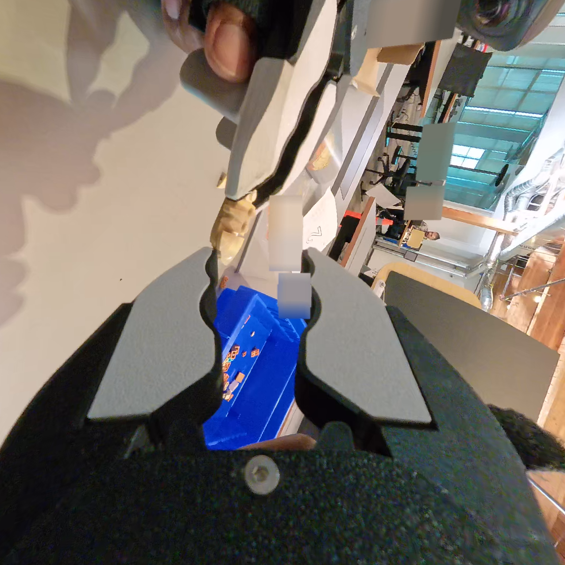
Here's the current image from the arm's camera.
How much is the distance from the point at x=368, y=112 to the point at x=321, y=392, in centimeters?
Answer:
72.5 cm.
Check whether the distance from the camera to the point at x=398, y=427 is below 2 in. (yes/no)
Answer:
No.
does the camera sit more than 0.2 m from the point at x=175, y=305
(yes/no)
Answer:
No.
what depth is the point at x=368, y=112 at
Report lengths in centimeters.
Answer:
64.8 cm.
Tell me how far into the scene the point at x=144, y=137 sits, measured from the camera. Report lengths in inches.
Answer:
7.8 in.
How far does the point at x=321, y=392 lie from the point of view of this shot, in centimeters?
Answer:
7.1 cm.
